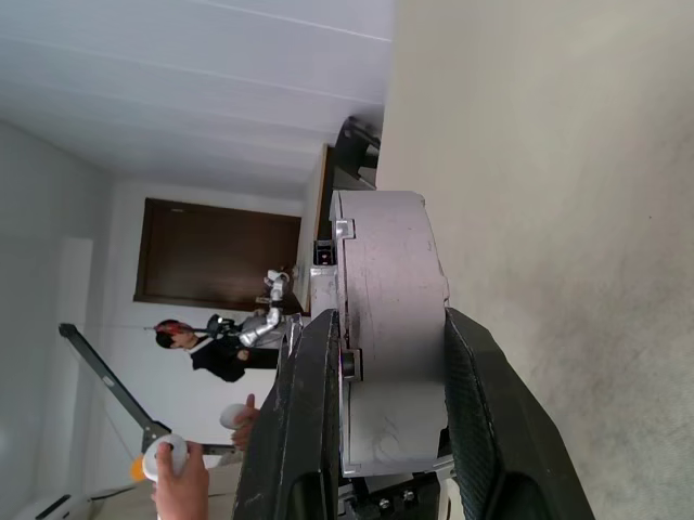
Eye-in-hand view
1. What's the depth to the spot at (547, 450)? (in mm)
63 millimetres
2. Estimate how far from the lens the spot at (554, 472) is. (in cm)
6.1 centimetres
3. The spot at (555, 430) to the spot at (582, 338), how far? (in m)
0.177 metres
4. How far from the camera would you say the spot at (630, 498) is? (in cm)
18.0 centimetres
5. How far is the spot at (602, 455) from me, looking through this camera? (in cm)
19.7 centimetres
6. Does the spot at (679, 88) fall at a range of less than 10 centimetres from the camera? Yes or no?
no
